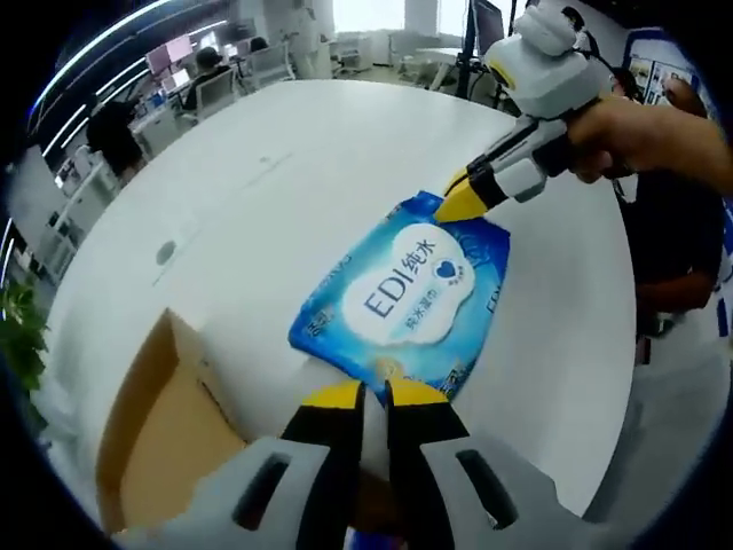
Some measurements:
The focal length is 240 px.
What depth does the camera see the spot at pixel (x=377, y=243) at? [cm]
18.7
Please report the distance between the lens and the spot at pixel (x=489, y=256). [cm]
18.3
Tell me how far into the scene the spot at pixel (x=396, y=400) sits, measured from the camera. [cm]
9.0
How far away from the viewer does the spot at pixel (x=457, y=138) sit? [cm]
35.4
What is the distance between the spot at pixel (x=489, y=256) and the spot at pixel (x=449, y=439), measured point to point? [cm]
15.5
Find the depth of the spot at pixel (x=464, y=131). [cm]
37.1
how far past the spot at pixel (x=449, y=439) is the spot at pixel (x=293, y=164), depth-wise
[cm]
25.9
